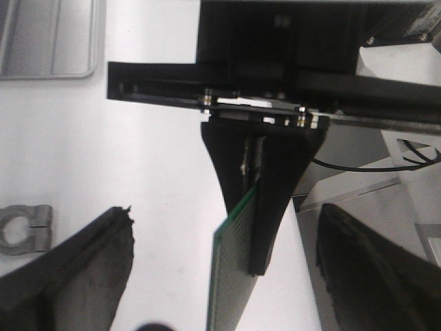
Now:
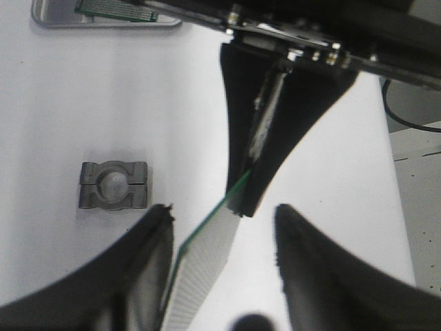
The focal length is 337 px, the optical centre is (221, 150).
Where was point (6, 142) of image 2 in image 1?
out of view
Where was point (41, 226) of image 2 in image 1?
out of view
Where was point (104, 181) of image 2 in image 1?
[6, 225]
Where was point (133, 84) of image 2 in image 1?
[41, 131]
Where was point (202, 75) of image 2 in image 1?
[110, 120]
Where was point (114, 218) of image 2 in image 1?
[15, 264]
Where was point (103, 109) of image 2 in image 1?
[10, 156]
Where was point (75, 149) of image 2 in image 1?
out of view
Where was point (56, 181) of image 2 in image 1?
out of view
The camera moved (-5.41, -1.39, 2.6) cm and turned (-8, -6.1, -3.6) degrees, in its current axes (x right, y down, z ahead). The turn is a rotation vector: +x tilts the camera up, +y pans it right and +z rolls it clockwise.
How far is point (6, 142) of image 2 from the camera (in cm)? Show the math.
Same point in image 1: out of view, so can't triangulate
Depth ≈ 29.5 cm
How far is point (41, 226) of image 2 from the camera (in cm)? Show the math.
Same point in image 1: out of view, so can't triangulate
Depth ≈ 27.6 cm
